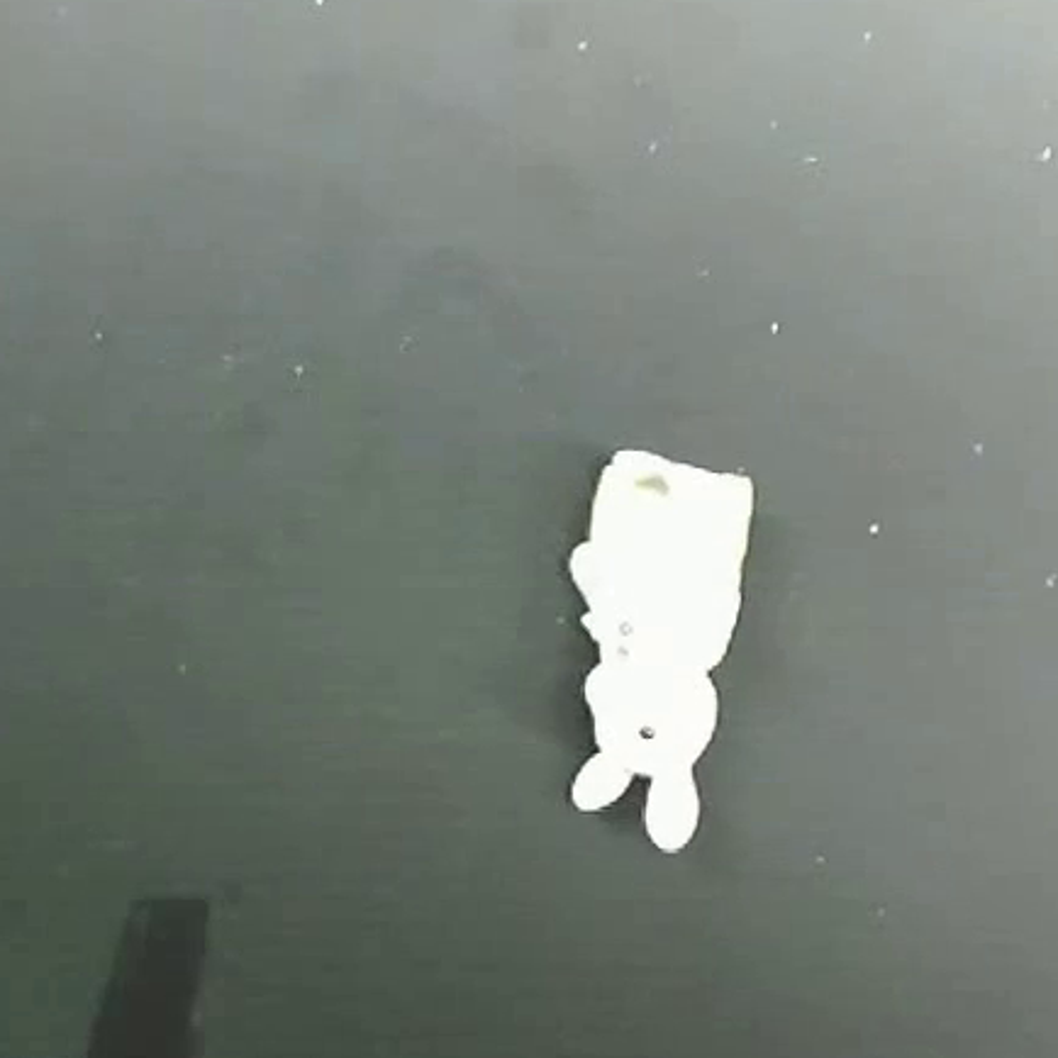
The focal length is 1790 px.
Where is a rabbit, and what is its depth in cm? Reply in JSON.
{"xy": [666, 596], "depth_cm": 46.0}
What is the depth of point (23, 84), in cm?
45.1
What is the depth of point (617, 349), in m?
0.449
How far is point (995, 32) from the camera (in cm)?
41.4
